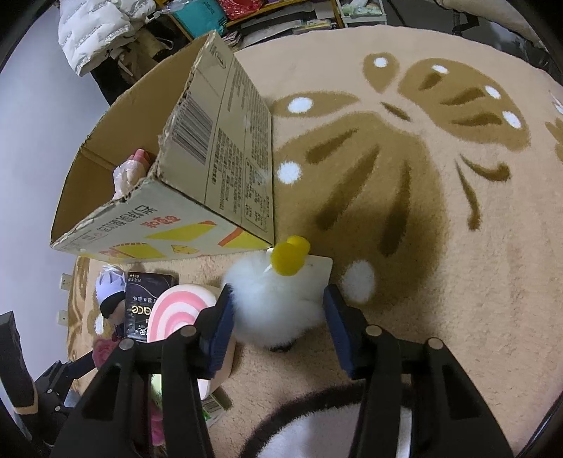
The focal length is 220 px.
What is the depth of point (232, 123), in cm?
11.6
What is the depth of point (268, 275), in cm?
10.4
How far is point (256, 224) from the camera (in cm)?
13.4
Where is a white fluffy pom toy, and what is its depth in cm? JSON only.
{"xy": [278, 285], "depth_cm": 10.1}
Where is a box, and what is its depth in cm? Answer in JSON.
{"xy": [196, 110], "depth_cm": 8.4}
